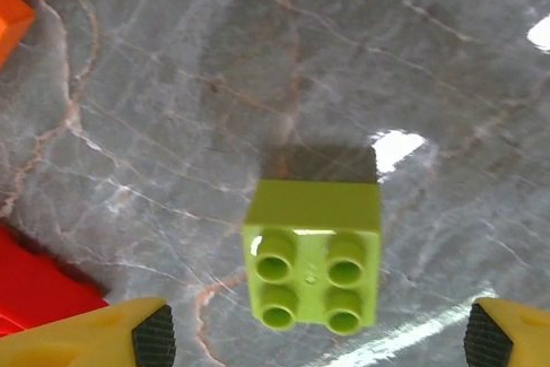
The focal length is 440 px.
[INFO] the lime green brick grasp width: 3.1 cm
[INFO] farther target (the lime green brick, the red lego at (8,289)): the red lego
